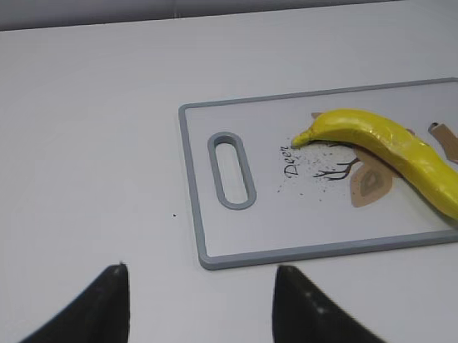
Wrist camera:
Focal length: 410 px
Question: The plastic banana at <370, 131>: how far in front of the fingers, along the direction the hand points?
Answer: 32.7 cm.

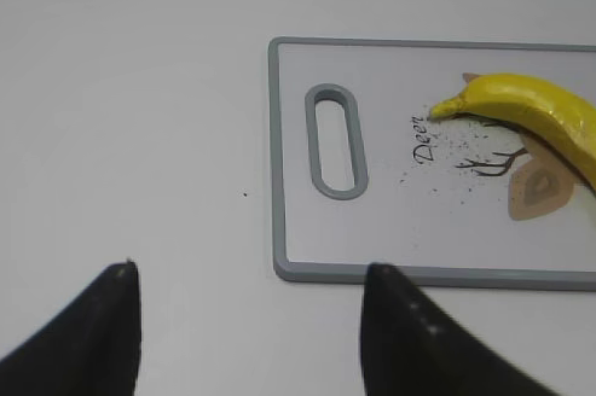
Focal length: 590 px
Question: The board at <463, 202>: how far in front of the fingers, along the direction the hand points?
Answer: 26.9 cm.

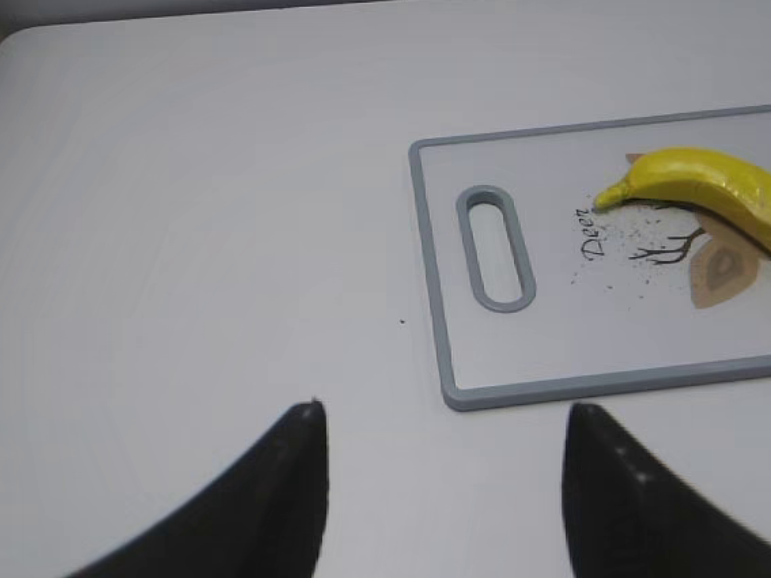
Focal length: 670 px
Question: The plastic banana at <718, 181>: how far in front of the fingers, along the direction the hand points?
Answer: 32.8 cm.

